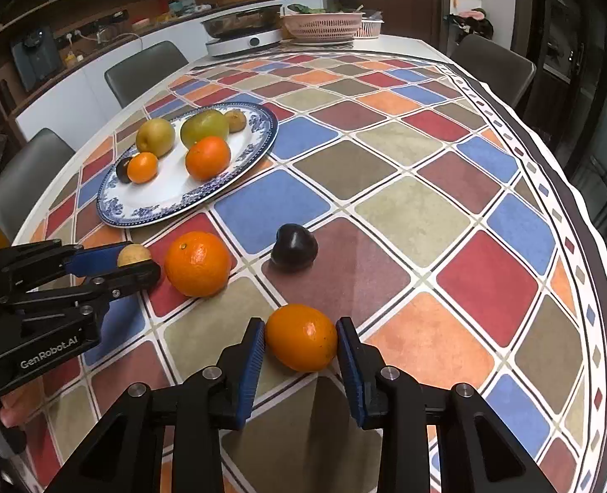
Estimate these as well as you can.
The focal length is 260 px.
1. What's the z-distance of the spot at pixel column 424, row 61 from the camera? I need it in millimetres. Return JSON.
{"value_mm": 455}
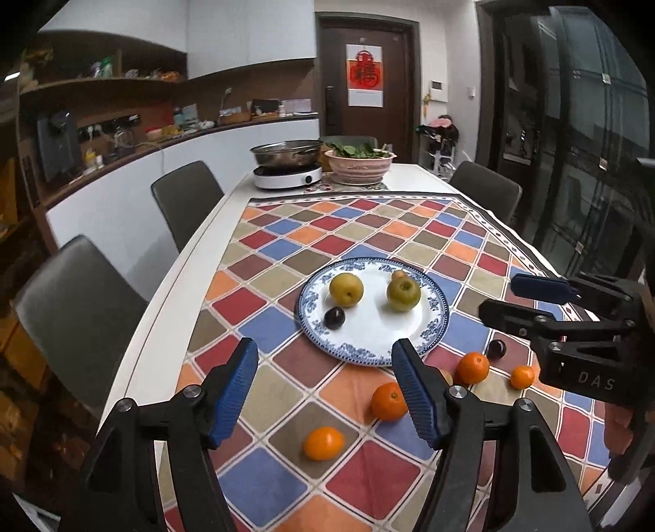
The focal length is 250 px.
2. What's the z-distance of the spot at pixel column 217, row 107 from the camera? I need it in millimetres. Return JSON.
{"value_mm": 1681}
